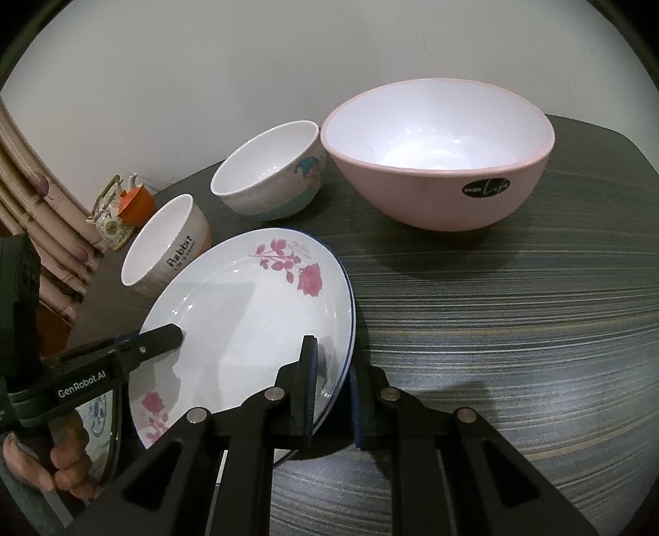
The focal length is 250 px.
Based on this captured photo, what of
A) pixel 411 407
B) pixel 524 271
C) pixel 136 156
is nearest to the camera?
pixel 411 407

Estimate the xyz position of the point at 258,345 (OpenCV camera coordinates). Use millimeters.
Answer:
(-42, 42, 149)

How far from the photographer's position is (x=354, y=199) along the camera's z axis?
21.3 centimetres

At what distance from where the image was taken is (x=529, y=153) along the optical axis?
10.6 centimetres

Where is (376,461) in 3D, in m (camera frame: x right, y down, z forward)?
(0.025, 0.094, 0.103)

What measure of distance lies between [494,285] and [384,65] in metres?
0.282

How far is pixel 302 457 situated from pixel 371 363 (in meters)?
0.068

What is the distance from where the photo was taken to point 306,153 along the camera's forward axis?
6.81 inches

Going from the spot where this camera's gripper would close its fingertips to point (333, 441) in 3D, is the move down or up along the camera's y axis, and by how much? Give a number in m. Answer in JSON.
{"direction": "down", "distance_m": 0.052}

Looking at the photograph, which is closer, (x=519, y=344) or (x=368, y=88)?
(x=519, y=344)

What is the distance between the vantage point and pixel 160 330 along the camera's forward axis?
0.150 metres

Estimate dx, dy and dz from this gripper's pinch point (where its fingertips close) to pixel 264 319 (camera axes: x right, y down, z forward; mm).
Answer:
(-41, -9, 28)

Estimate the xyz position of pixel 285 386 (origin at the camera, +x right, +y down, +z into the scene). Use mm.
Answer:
(-15, 40, 85)

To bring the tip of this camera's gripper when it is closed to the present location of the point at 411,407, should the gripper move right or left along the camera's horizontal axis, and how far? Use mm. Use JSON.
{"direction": "right", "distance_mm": 25}

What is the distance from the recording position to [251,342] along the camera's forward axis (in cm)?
15.2

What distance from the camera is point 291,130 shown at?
8.65 inches

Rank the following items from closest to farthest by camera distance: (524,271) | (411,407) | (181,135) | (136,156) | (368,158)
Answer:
1. (411,407)
2. (524,271)
3. (368,158)
4. (181,135)
5. (136,156)

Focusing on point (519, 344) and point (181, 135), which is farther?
point (181, 135)

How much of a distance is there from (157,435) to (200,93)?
0.441 metres

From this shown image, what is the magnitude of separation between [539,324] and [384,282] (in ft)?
0.338

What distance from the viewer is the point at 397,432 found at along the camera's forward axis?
0.061m

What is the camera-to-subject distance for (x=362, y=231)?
19.0 centimetres

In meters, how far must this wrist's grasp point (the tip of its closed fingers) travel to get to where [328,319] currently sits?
0.015

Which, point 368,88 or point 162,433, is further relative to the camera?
point 368,88

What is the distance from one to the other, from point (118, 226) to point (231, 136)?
1.032 ft

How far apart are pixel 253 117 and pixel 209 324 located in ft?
1.053

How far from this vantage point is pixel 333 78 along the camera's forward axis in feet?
0.841
